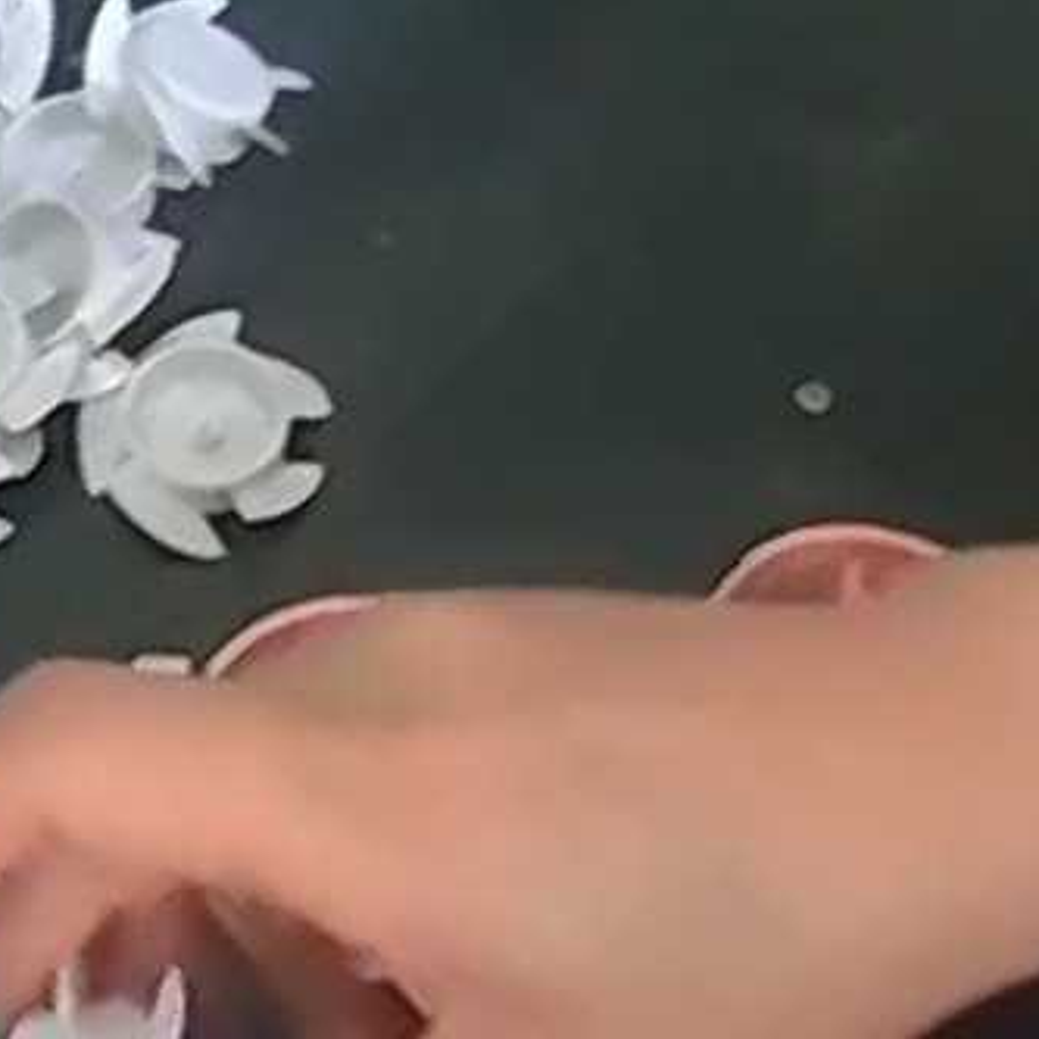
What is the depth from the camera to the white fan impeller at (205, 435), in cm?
38.6
